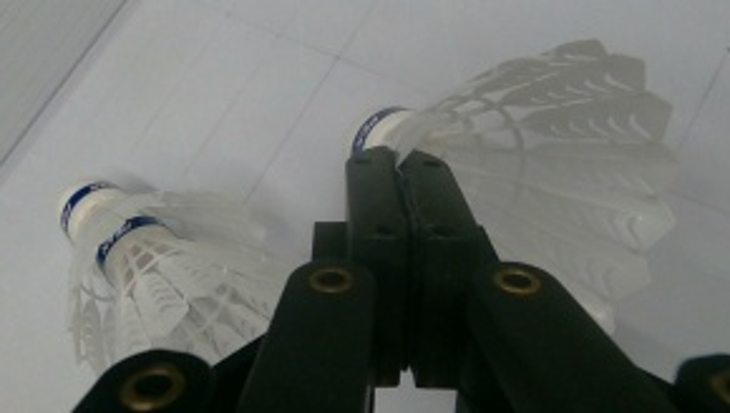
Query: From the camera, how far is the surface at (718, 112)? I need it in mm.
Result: 168 mm
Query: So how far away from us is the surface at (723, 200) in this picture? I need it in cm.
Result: 16.0 cm
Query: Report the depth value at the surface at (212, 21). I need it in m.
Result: 0.235 m
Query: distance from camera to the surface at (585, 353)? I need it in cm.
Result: 6.2 cm
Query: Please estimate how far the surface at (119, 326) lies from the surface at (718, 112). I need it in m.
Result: 0.193 m
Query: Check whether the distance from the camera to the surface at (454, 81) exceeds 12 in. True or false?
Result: false
